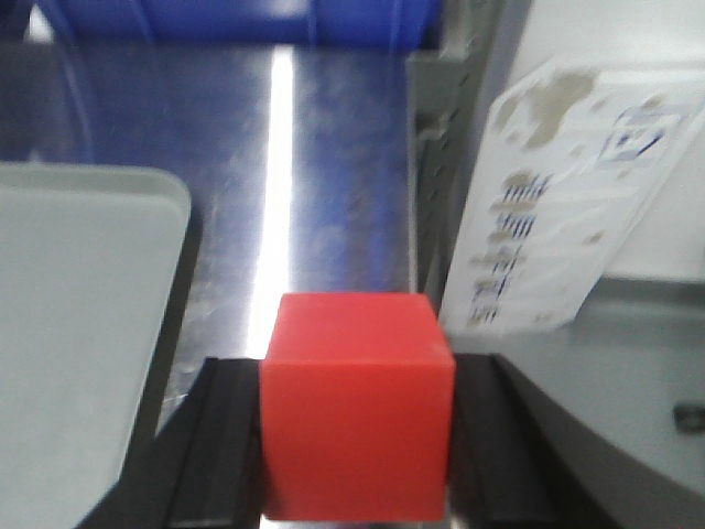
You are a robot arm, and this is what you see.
Q1. Of the two, the white printed sheet at column 573, row 198 and the red block at column 358, row 402, which one is farther back?
A1. the white printed sheet

Q2. I need the actual distance from pixel column 556, row 249 to the white printed sheet at column 573, row 198, not the on-screen one. Give it in centimetres.
A2. 12.9cm

Q3. Who's farther from the camera here, the grey post at column 441, row 165 or pixel column 152, row 423?
A3. the grey post at column 441, row 165

Q4. depth check: pixel column 518, row 400 vs pixel column 25, row 298, which is farther
A4. pixel column 25, row 298

Q5. Pixel column 340, row 203 is how far from the camera (centimetres)?
A5. 35.4cm

